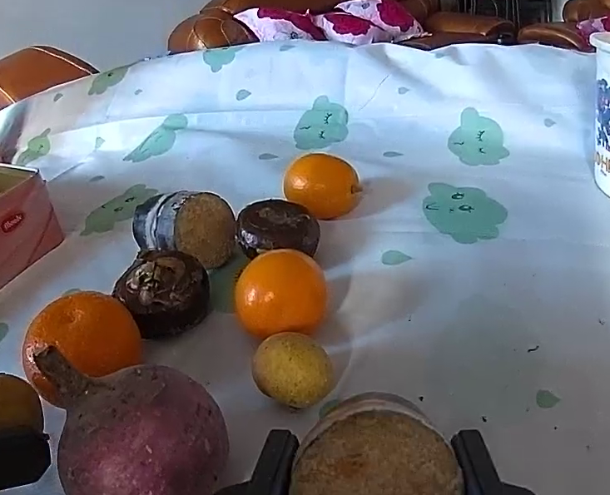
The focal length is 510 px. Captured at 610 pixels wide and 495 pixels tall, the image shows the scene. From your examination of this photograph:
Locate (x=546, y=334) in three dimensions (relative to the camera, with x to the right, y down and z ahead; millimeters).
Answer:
(91, 32, 177)

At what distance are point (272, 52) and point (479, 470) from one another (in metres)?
0.417

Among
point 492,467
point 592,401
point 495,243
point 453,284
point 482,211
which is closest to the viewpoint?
point 492,467

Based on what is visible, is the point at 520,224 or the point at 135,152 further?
the point at 135,152

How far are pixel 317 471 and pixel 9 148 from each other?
22.23 inches

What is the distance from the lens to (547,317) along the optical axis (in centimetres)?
18.5

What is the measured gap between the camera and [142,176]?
376 mm

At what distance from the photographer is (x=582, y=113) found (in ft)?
1.086

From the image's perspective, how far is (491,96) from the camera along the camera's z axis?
358 millimetres

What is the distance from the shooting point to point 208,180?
344mm

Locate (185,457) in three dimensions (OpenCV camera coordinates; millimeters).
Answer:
(-30, 50, 115)

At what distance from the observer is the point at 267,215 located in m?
0.239

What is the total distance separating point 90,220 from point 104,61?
2553mm

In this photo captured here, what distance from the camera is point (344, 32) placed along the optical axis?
257.9 cm

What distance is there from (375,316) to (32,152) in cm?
45.5

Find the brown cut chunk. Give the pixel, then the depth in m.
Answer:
(375,488), 0.090 m

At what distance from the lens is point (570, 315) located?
0.604 feet
